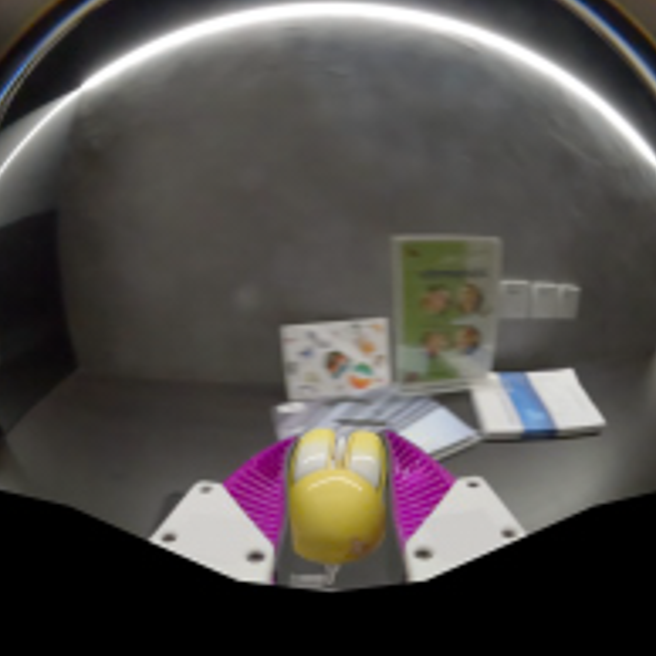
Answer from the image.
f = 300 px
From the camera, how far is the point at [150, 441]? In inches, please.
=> The depth is 17.2 in.
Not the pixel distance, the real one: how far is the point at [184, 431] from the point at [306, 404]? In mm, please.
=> Roughly 241 mm in a straight line.
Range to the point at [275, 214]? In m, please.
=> That's 0.550 m.
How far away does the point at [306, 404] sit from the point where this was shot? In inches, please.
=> Around 21.9 in.
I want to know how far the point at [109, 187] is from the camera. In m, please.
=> Close to 0.516 m.
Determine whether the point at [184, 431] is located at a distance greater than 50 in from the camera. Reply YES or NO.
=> NO
